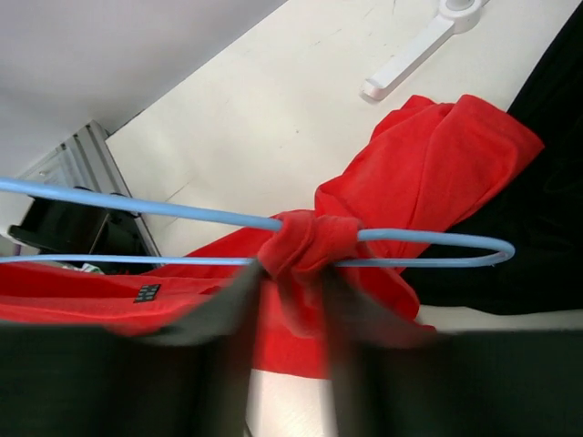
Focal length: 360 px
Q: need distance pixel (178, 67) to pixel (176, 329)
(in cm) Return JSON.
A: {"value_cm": 72.7}
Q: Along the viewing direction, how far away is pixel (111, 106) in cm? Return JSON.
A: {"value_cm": 67.3}
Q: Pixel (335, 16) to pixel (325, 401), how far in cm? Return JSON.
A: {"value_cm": 58.2}
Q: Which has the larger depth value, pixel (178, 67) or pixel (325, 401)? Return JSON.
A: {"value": "pixel (178, 67)"}
